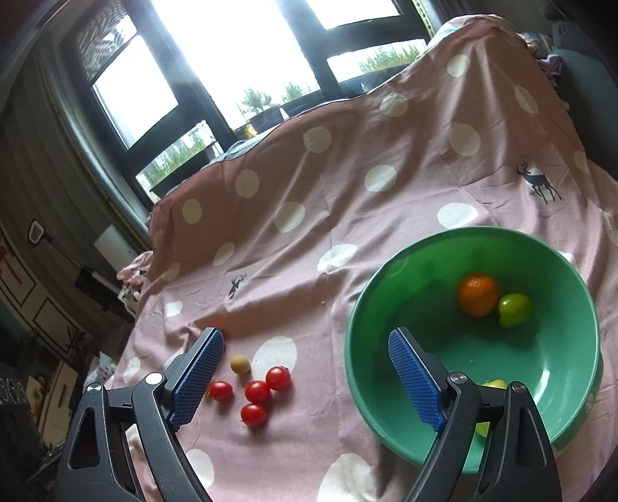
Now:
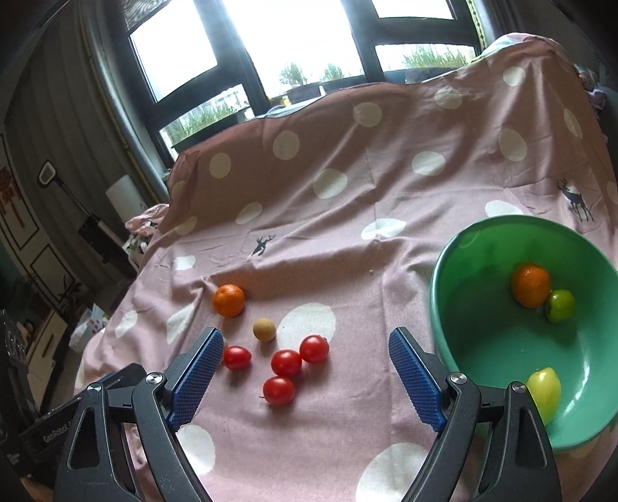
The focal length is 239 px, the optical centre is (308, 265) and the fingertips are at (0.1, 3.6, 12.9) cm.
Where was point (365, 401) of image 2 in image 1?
[321, 419]
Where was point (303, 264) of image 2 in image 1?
[266, 304]
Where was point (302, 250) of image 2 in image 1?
[266, 288]
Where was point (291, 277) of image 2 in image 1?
[258, 316]
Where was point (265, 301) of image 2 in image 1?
[241, 339]
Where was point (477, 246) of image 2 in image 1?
[410, 269]
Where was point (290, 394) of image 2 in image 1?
[262, 417]
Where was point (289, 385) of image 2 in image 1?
[260, 409]
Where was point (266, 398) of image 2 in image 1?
[244, 422]
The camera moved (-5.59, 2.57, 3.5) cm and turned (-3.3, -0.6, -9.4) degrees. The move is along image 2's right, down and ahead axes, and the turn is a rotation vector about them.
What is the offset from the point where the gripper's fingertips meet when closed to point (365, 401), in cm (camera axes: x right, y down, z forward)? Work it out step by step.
Same point in image 1: (321, 419)
Lens distortion: too large to triangulate
Depth by eye ≈ 16.8 cm
Right of the camera ≈ 4.7 cm
Down from the camera ≈ 11.2 cm
Offset = (right, down, depth) - fingertips = (4.7, 11.2, 16.8) - (0.1, 3.6, 12.9) = (4.6, 7.6, 3.9) cm
Is that point where the fingertips would close? no
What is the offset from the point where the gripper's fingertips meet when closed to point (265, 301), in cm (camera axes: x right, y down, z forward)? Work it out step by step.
Same point in image 1: (241, 339)
Lens distortion: too large to triangulate
Depth by eye ≈ 30.7 cm
Right of the camera ≈ -5.5 cm
Down from the camera ≈ 4.8 cm
Offset = (right, down, depth) - fingertips = (-5.5, 4.8, 30.7) - (0.1, 3.6, 12.9) = (-5.6, 1.2, 17.8) cm
Is that point where the fingertips would close? no
